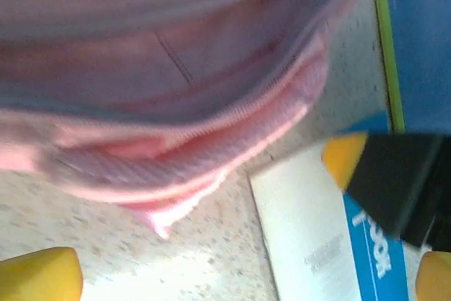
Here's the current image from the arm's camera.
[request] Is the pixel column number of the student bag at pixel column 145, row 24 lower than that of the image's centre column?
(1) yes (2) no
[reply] 1
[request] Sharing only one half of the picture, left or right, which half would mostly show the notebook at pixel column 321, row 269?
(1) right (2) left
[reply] 1
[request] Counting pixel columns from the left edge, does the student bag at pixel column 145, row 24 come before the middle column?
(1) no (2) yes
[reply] 2
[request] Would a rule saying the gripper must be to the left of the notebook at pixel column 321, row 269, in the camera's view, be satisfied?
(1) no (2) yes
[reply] 2
